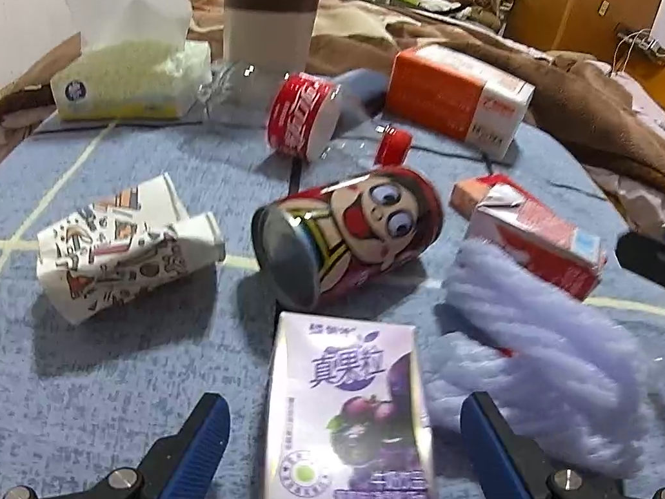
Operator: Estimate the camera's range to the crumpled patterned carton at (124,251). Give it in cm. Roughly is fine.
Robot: Estimated at 13 cm.
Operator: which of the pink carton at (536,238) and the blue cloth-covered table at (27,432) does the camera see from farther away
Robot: The pink carton sits farther back.
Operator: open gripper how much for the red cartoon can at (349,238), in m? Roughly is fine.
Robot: 0.04 m or so.
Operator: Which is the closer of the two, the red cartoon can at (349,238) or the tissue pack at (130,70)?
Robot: The red cartoon can is nearer the lens.
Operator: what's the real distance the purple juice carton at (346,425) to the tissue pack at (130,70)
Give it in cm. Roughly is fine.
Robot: The distance is about 32 cm.
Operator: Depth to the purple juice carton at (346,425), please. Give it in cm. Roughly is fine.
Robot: Approximately 11 cm.
